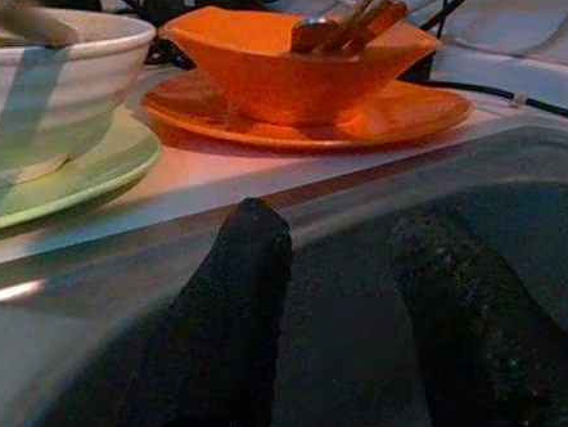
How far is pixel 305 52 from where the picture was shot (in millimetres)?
274

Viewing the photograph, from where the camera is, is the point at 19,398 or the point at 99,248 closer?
the point at 19,398

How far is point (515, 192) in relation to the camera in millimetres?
279

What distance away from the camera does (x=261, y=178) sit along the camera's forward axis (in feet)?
0.885

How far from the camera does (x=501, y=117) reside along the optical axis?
381mm

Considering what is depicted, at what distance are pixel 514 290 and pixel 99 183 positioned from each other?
0.615 ft

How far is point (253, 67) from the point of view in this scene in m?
0.284

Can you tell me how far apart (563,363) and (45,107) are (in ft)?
0.653

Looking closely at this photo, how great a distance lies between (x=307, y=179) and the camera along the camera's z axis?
0.270 m

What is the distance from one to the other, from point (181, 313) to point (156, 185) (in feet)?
0.610

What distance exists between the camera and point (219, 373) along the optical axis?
62 millimetres

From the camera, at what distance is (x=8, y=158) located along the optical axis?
214mm

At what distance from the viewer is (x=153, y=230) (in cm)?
21.1

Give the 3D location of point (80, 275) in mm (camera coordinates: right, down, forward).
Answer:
(-69, 21, 181)

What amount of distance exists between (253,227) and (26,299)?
0.110m

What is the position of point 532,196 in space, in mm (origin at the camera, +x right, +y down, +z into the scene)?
(138, -10, 281)

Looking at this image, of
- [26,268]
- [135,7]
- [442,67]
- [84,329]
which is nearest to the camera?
[84,329]

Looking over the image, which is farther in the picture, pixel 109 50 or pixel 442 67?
pixel 442 67

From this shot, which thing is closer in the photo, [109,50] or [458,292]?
[458,292]

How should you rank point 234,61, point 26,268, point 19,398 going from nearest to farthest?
point 19,398
point 26,268
point 234,61

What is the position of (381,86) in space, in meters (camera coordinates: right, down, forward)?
(0.060, -0.079, 0.316)

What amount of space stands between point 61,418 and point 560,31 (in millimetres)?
412
